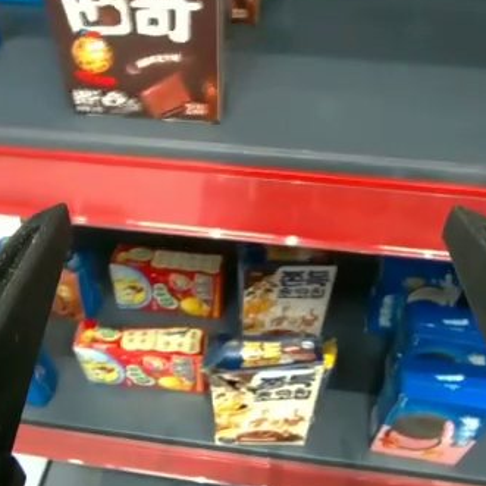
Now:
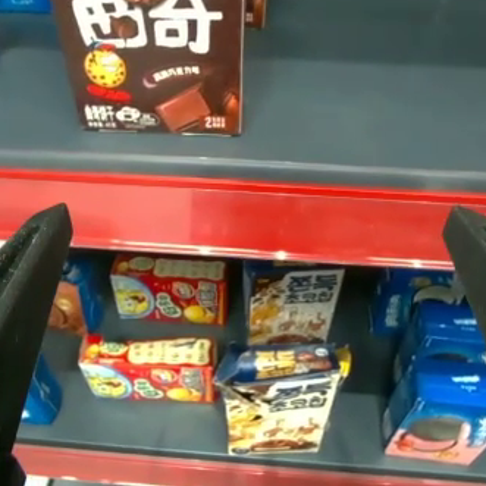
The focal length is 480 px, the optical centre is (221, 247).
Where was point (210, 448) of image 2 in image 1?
[198, 436]
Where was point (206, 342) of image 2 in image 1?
[198, 332]
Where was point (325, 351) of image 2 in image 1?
[311, 344]
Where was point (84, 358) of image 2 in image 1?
[79, 343]
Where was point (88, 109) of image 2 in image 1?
[76, 93]
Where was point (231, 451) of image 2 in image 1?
[217, 440]
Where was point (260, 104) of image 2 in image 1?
[243, 94]
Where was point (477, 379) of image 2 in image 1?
[462, 378]
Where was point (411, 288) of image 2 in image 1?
[405, 288]
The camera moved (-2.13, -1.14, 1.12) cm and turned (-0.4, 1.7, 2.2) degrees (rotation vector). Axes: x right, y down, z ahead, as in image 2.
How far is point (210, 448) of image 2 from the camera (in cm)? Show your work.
Same point in image 1: (198, 436)
Lens distortion: small
Corrected for the turn = (198, 436) rotated by (0.4, -1.7, -2.2) degrees = (191, 433)
Parallax in x = 191 − 210 = -19 px
Pixels from centre = 191 − 221 = -30 px
Depth = (focal length × move right − pixels from centre × move ahead) ÷ parallax = (480 × (-2.13) − (-30) × 1.12) ÷ (-19) = (-1022.4 − (-33.6)) ÷ (-19) = -988.8 ÷ (-19) = 52.0 cm
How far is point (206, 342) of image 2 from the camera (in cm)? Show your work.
Same point in image 1: (198, 332)
Lens distortion: small
Corrected for the turn = (198, 332) rotated by (0.4, -1.7, -2.2) degrees = (187, 330)
Parallax in x = 187 − 206 = -19 px
Pixels from centre = 187 − 221 = -34 px
Depth = (focal length × move right − pixels from centre × move ahead) ÷ parallax = (480 × (-2.13) − (-34) × 1.12) ÷ (-19) = (-1022.4 − (-38.08)) ÷ (-19) = -984.32 ÷ (-19) = 51.8 cm
